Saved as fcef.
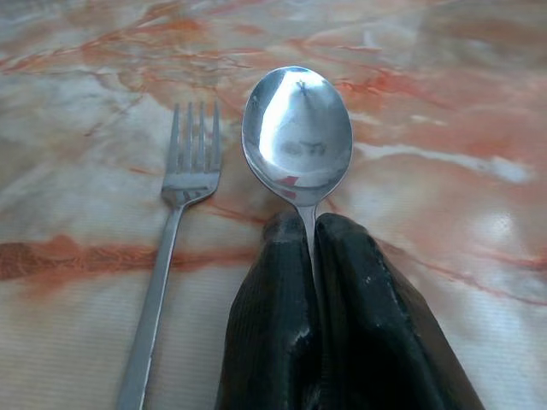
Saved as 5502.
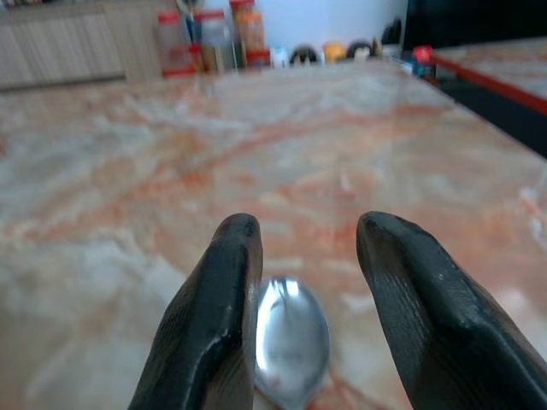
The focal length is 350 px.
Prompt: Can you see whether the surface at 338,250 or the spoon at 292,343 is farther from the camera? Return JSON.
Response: {"value": "surface at 338,250"}

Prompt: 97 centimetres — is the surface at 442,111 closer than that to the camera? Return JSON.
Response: {"value": true}

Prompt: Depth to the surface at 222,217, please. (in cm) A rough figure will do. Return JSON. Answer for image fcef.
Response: {"value_cm": 13}

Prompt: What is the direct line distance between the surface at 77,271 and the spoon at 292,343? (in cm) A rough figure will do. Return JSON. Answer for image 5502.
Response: {"value_cm": 16}

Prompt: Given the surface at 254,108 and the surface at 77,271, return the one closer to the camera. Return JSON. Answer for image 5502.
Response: {"value": "surface at 77,271"}

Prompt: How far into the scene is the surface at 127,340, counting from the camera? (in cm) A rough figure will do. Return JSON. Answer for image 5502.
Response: {"value_cm": 18}

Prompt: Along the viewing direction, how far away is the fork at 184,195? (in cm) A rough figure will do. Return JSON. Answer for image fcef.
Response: {"value_cm": 14}

